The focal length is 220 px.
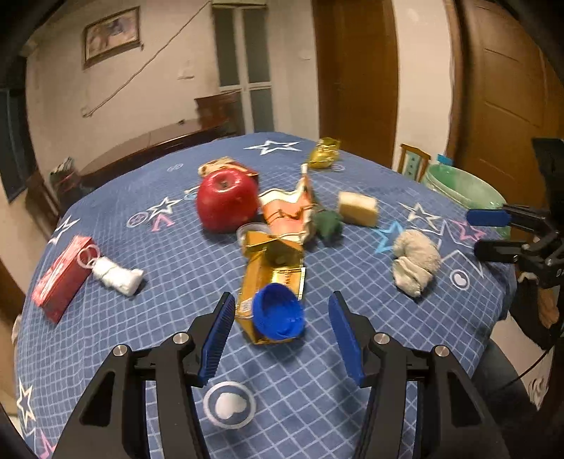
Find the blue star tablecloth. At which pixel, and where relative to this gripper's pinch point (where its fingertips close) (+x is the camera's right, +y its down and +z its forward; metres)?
[141,317], offset (-0.123, 0.033, 0.021)

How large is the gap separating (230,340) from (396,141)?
1710mm

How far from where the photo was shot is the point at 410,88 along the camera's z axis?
39.85 inches

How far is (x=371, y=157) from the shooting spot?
183.3 centimetres

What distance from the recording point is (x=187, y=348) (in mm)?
67

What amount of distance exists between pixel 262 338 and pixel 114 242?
25.6 cm

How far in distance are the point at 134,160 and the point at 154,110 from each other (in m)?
1.198

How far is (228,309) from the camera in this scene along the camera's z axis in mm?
101

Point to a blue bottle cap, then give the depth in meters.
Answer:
(279, 312), 0.132 meters

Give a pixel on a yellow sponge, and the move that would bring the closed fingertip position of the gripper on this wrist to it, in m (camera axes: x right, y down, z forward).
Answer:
(358, 208), offset (0.084, -0.070, 0.097)

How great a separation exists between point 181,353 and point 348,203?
216mm

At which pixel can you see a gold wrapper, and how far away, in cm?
(324, 153), 38.0 cm

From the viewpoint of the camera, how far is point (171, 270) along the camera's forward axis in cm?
19.5

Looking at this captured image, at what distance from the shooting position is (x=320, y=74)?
5.236ft

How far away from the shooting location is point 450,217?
0.232 m

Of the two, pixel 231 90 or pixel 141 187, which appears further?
pixel 231 90

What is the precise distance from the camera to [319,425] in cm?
8.9

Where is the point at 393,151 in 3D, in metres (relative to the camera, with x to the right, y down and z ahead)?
(0.856, -0.684, 1.406)

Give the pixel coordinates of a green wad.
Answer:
[328,224]

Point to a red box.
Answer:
(62,279)

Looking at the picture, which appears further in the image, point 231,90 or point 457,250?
point 231,90

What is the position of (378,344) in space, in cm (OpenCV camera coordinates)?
(3.6, 3.9, 6.8)

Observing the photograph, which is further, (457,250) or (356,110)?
(356,110)
